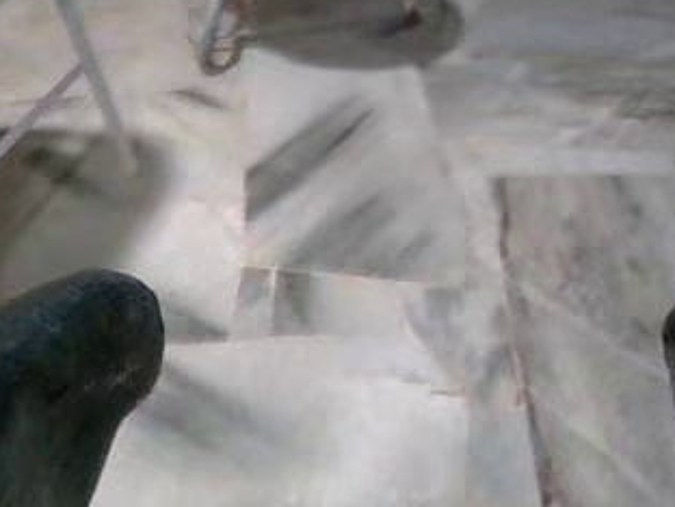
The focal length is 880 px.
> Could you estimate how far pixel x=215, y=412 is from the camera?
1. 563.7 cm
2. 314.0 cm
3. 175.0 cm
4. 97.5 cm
4.
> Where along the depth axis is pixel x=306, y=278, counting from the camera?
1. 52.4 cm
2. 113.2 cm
2.
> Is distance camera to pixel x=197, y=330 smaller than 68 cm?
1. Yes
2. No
2.
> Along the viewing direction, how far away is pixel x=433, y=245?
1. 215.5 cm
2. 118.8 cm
2.
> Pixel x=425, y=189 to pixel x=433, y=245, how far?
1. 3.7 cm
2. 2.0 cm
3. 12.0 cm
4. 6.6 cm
3.
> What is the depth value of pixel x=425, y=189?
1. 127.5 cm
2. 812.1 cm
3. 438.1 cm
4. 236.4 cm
1.
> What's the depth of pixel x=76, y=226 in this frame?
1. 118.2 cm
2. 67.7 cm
1.
